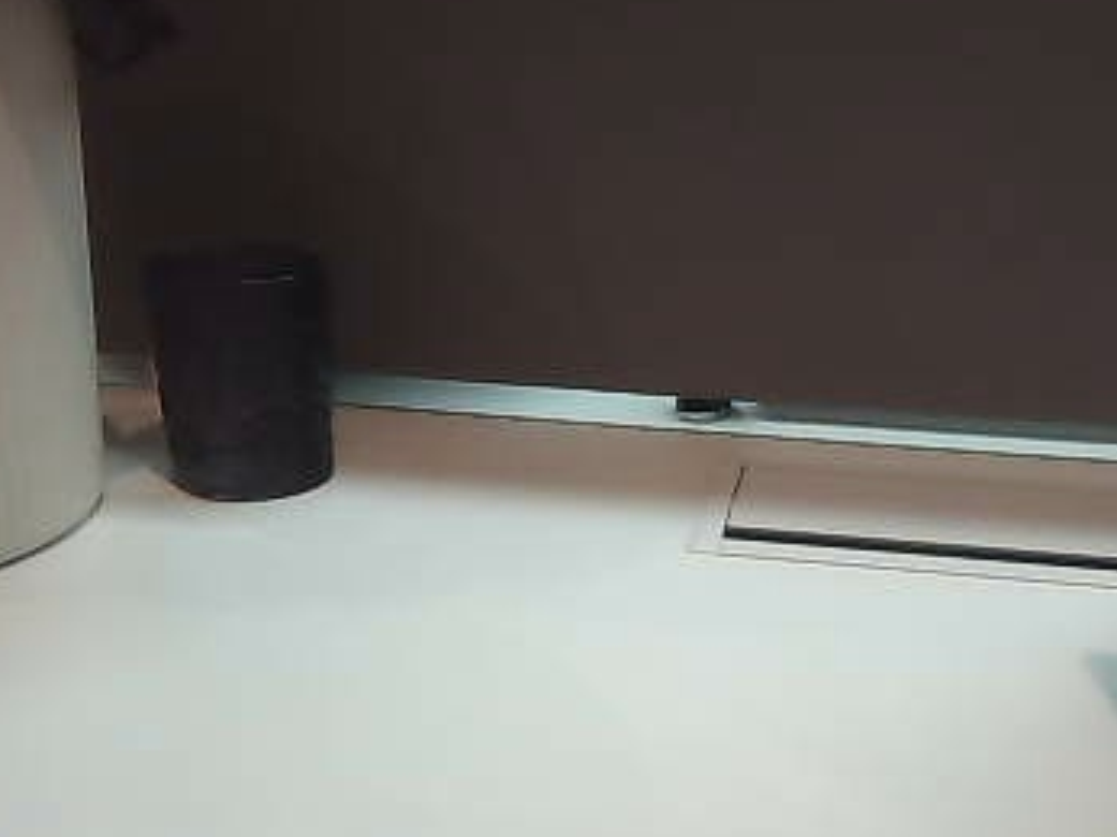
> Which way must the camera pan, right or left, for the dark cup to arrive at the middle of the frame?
Left
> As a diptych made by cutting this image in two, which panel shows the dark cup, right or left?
Left
